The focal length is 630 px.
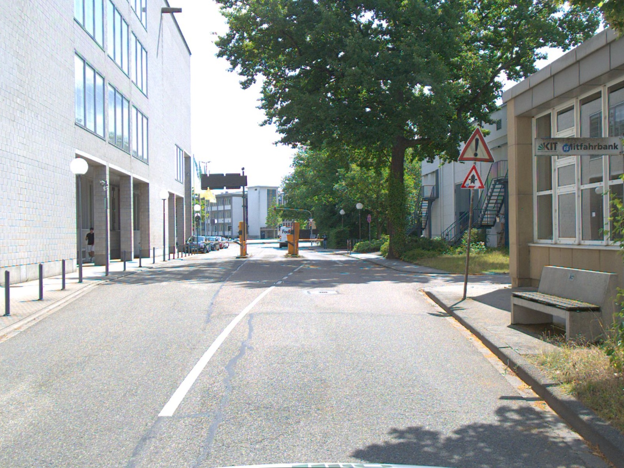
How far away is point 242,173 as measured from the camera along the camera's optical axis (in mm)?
43756

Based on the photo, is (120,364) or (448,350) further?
(448,350)

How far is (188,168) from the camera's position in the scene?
63.5m

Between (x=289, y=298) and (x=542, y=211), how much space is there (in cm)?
674

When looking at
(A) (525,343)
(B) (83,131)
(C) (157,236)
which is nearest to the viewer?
(A) (525,343)

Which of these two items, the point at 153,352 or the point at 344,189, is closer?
the point at 153,352

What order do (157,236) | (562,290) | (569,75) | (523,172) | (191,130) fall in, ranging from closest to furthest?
1. (562,290)
2. (569,75)
3. (523,172)
4. (157,236)
5. (191,130)

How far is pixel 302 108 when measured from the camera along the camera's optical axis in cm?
2870

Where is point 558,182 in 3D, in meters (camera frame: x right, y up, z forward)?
(5.91, 1.17, 15.14)

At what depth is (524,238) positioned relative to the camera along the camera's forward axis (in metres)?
16.3

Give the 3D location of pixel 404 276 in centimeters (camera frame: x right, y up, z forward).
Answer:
(323, -142, 2205)

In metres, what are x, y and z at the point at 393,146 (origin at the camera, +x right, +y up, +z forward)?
(4.45, 4.52, 34.31)

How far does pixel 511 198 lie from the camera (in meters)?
16.7

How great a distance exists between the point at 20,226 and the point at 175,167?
3353 cm

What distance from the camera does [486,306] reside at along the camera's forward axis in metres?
12.3

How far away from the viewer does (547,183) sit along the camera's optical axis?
1598 centimetres

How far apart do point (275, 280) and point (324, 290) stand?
3883 mm

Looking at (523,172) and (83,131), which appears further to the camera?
(83,131)

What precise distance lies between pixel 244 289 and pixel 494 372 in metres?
11.1

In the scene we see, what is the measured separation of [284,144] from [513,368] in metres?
26.5

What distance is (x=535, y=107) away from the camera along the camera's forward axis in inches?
599

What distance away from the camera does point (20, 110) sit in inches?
810

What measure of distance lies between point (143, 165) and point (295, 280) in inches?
883
